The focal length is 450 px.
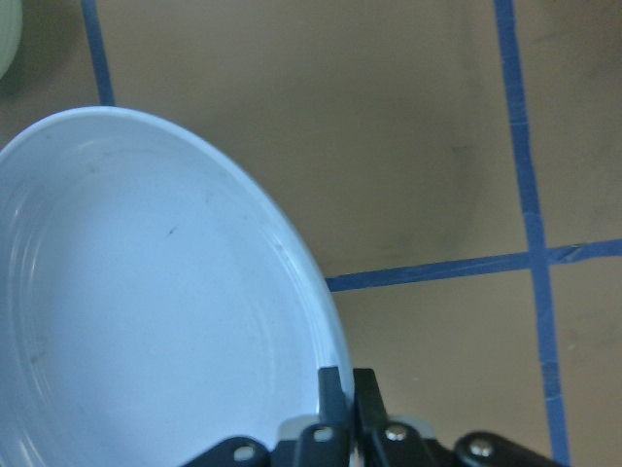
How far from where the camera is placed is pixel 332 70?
264 mm

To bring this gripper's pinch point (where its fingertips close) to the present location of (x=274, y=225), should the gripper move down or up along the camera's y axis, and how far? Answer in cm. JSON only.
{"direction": "up", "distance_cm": 6.1}

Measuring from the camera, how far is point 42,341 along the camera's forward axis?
0.733ft

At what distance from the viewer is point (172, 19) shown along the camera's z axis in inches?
10.89

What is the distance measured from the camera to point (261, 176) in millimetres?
279

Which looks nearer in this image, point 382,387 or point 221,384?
point 221,384

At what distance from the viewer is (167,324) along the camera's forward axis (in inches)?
7.89

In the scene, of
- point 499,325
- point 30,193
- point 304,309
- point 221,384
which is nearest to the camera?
point 304,309

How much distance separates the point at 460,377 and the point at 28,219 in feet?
0.827

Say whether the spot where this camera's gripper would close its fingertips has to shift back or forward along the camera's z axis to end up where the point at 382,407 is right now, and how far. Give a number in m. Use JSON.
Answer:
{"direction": "back", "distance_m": 0.030}

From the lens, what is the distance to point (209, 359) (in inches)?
7.80

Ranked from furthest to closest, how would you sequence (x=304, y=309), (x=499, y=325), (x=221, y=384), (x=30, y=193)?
(x=499, y=325) → (x=30, y=193) → (x=221, y=384) → (x=304, y=309)

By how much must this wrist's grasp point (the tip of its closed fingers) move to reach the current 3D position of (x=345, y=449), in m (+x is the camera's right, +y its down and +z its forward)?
(-0.004, -0.006, -0.052)

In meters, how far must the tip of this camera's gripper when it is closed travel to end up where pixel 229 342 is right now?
0.060

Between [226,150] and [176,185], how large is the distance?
9.6cm

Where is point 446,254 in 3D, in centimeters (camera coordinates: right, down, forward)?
(7.8, 1.2, 26.6)

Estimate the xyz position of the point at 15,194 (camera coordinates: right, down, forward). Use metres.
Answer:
(-0.160, -0.021, 0.242)

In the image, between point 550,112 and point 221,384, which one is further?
point 550,112

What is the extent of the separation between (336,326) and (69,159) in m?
0.190

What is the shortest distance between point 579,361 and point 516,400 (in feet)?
0.139

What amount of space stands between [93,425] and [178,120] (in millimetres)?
179

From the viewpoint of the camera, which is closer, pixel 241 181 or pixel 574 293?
pixel 241 181

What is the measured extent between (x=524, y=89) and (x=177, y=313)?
0.708 ft

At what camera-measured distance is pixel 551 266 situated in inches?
10.11

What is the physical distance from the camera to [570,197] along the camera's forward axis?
0.823 feet

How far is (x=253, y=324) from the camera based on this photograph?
0.631 ft

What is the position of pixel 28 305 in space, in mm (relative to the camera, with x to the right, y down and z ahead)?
(-137, 35, 216)
